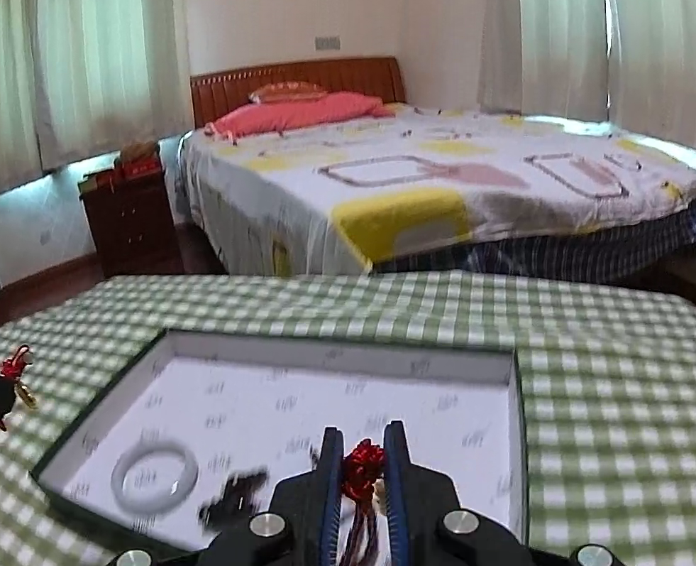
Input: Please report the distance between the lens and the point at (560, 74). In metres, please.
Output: 1.555 metres
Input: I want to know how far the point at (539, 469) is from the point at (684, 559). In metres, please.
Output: 0.124 metres
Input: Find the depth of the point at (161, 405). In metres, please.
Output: 0.349 metres
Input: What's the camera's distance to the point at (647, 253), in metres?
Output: 0.958 metres
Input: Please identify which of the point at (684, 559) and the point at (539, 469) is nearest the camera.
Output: The point at (684, 559)
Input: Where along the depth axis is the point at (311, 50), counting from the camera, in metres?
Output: 2.529 metres
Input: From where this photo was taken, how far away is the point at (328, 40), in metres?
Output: 2.547 metres
